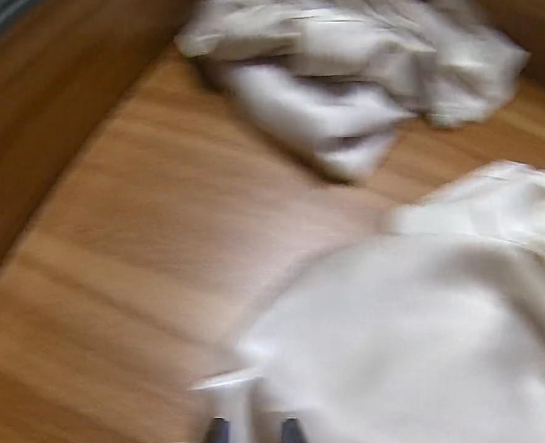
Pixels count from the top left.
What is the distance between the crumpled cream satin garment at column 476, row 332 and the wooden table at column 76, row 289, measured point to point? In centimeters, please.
roughly 23.2 cm
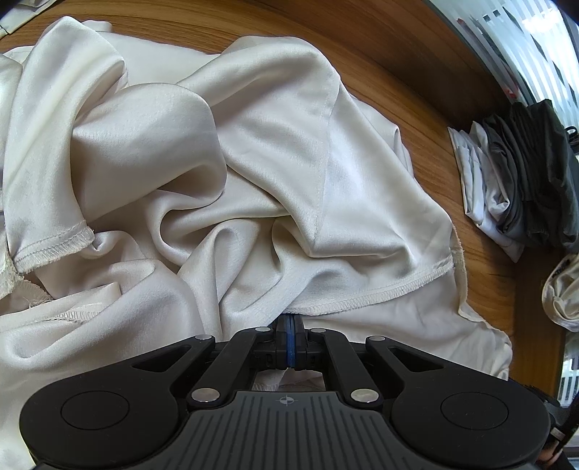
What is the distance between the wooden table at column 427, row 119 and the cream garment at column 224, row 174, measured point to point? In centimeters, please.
roughly 37.4 cm
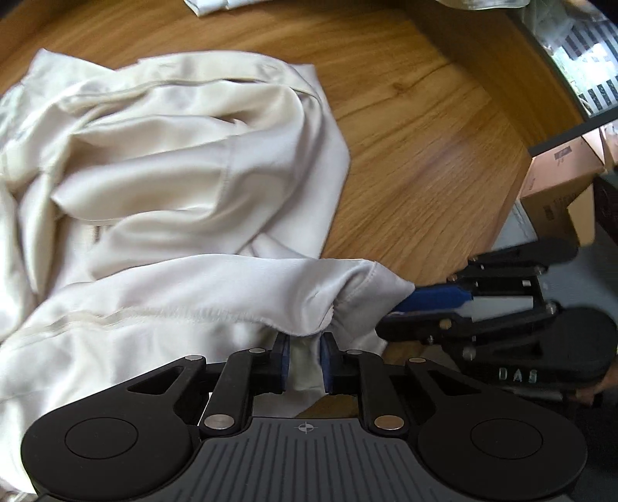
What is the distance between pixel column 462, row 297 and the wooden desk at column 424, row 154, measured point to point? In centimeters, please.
roughly 16.1 cm
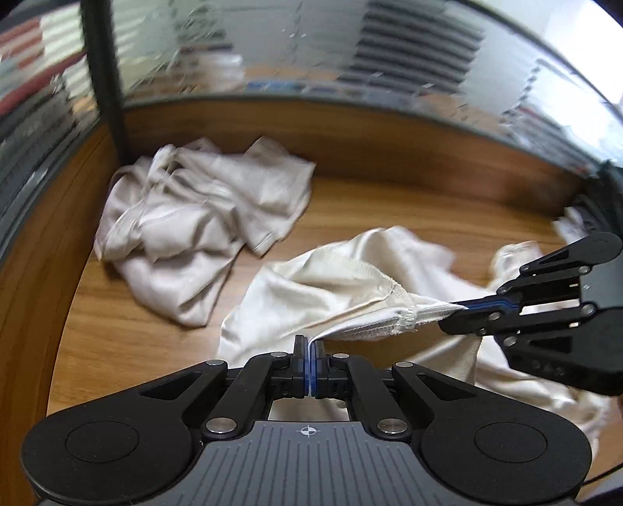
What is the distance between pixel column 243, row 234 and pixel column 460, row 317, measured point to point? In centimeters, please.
roughly 26.2 cm
